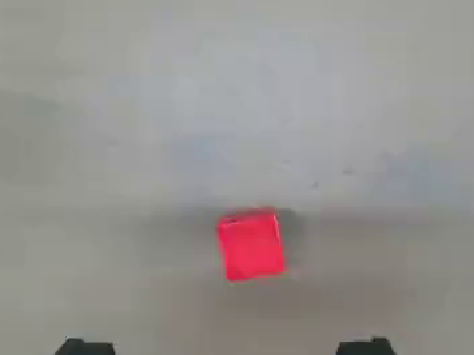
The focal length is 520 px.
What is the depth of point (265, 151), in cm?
50.6
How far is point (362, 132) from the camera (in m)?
0.504
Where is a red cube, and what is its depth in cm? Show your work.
Location: (250, 235)
Opposite edges: (222, 250), (281, 240)
Span in pixels = √((281 - 222)² + (250 - 240)²) = 60 px
Actual span ≈ 4.9 cm
Depth = focal length · actual span / span in pixels = 520 · 4.9 / 60 = 42.5 cm
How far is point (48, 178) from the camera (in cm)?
51.1
